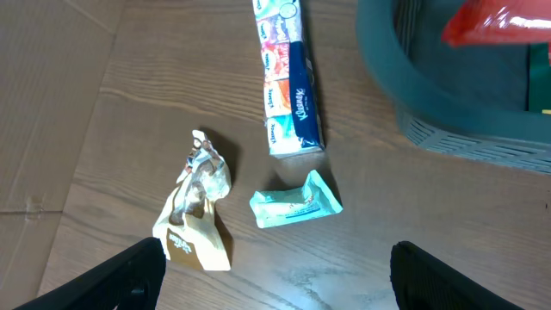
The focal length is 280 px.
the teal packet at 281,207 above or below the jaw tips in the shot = Above.
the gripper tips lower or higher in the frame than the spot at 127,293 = Higher.
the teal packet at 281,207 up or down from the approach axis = Down.
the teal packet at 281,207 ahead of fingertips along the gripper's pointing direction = 241 mm.
